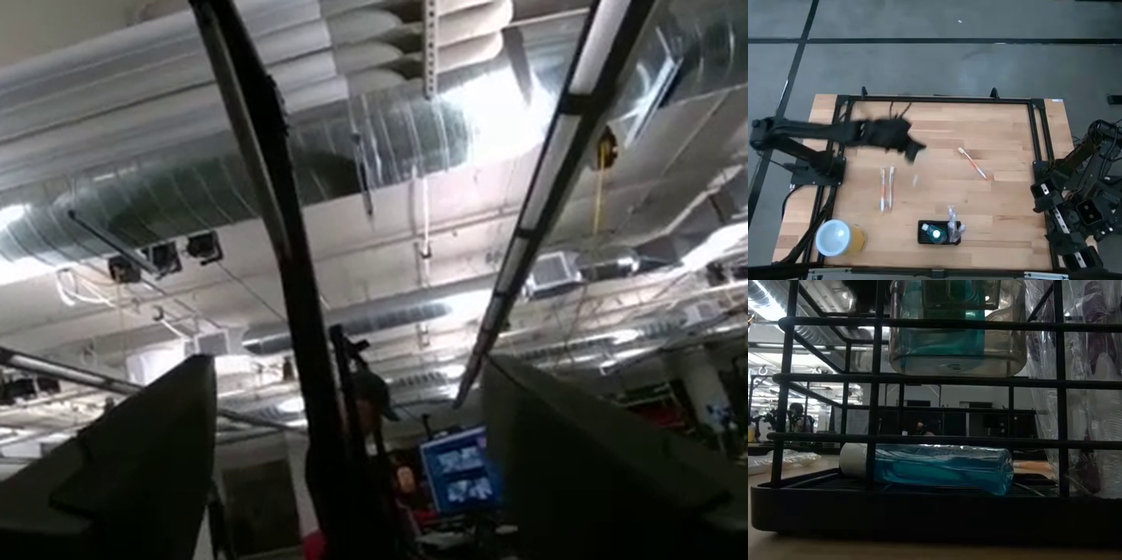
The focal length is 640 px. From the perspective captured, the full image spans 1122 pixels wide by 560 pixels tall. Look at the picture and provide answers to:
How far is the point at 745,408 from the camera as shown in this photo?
19.843 ft

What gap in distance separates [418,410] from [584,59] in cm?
439.1

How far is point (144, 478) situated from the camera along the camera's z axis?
65 millimetres

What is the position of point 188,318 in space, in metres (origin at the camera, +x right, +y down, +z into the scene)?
(-1.649, 0.344, 5.465)

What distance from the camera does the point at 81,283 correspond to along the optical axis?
4184 millimetres

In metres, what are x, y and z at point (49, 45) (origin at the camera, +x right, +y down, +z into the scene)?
(-1.283, -0.931, 2.353)

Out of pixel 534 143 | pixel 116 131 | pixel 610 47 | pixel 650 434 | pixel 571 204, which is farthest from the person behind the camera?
pixel 571 204

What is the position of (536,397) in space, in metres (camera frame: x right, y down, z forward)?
(0.022, 0.016, 0.092)

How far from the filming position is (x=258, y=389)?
6.107 meters

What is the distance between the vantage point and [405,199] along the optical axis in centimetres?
428.4

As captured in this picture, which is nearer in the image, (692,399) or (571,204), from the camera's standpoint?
(571,204)

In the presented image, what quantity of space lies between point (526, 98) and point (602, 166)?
127.6 centimetres

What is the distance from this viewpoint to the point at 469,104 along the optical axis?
2.636 metres

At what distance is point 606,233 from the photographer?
5.739 meters

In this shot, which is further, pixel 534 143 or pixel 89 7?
pixel 534 143

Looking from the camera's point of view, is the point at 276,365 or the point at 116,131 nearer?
the point at 116,131

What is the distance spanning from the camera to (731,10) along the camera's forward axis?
2.661 meters

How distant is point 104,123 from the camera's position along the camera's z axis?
2.132 metres

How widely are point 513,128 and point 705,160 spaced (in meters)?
2.646

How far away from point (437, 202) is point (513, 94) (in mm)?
1823

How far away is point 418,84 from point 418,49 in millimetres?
267

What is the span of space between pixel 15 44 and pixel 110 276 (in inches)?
75.31

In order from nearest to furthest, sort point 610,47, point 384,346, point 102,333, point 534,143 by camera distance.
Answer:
point 610,47
point 534,143
point 102,333
point 384,346
